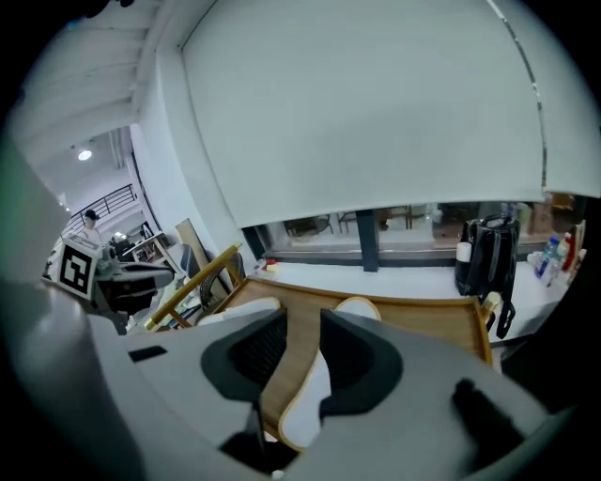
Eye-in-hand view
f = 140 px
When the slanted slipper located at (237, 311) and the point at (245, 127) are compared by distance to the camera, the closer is the slanted slipper located at (237, 311).
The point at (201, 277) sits 37.4 cm from the camera.
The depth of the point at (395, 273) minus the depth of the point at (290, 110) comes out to 18.5 cm.
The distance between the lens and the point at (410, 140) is 34.1 cm.
